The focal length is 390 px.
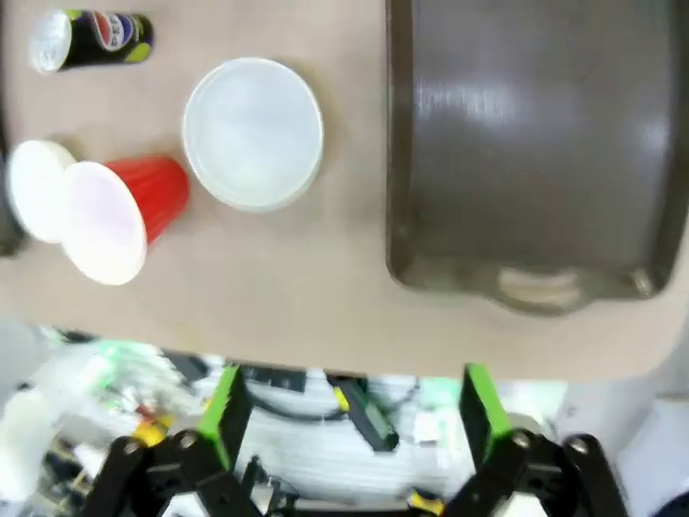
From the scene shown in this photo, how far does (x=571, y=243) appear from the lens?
0.319 metres

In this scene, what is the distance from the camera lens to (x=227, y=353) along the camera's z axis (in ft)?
1.448

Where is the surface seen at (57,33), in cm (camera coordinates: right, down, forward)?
(-20.9, -16.6, 18.5)

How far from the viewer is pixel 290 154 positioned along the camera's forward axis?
1.058 ft

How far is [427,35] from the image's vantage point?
0.264 m

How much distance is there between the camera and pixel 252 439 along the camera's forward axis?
2.428 feet

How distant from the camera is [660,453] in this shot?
134.5 centimetres

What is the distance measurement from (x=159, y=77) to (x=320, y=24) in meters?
0.159

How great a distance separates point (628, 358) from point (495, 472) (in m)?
0.410

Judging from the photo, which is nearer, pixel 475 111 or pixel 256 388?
pixel 475 111

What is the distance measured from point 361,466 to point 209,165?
0.661m

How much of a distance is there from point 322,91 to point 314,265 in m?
0.161

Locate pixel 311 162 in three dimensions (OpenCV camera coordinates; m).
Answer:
(-0.032, -0.088, 0.319)

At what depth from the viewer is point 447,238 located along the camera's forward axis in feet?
1.102

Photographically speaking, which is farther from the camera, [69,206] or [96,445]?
[96,445]

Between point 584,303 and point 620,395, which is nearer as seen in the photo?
point 584,303

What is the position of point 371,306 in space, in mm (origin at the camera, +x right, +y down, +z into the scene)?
(22, 39, 381)

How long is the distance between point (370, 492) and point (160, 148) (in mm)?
770

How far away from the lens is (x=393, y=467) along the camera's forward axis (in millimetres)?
709

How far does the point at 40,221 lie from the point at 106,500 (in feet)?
1.353

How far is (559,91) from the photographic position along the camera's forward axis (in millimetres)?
264

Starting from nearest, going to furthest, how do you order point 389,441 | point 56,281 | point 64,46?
1. point 64,46
2. point 56,281
3. point 389,441

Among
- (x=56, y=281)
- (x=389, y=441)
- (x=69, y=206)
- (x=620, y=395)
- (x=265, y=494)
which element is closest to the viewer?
(x=69, y=206)
